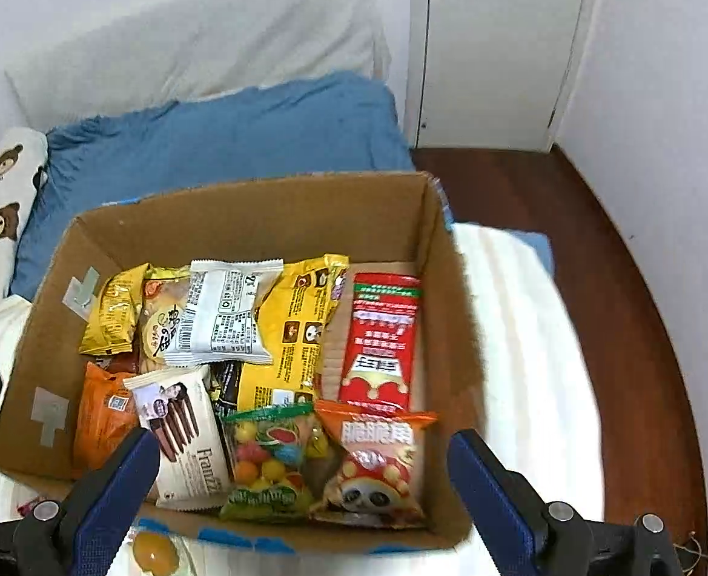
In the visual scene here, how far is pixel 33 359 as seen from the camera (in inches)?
8.93

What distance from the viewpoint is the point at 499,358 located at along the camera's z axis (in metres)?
0.313

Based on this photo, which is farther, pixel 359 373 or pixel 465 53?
pixel 465 53

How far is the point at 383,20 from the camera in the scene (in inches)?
43.38

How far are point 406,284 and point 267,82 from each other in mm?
1179

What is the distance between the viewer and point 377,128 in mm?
917

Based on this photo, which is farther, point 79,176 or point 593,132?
point 593,132

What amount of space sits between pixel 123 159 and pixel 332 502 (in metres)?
1.230

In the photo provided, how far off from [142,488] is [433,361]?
235 millimetres

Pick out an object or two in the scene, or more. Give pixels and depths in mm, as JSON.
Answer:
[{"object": "yellow jelly cup", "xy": [154, 552], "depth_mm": 215}, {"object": "open cardboard box", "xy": [243, 219], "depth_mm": 303}]

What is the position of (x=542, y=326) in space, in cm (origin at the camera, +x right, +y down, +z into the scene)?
(18.6, 3.2, 33.2)

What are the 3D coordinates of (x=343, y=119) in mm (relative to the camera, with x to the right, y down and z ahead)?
(-18, -472, 969)

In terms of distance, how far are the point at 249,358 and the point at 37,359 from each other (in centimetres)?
19.7

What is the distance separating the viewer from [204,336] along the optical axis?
0.858ft

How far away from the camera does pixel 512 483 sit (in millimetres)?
78

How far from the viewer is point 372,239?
328 mm

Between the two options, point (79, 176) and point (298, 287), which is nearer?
point (298, 287)

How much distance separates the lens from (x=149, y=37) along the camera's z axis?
97.2cm
